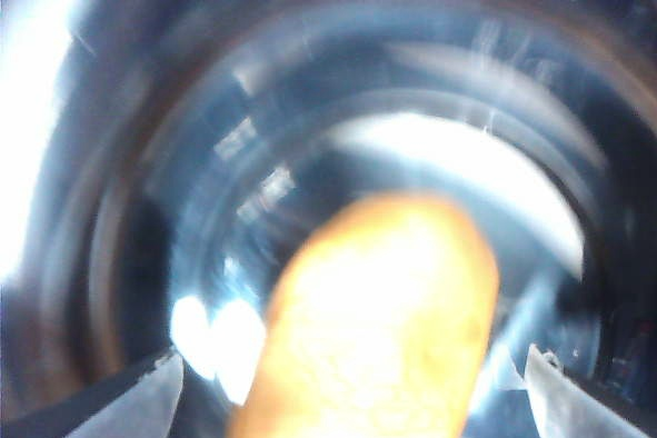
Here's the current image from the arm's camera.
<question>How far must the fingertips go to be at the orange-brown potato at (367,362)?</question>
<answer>2.8 cm.</answer>
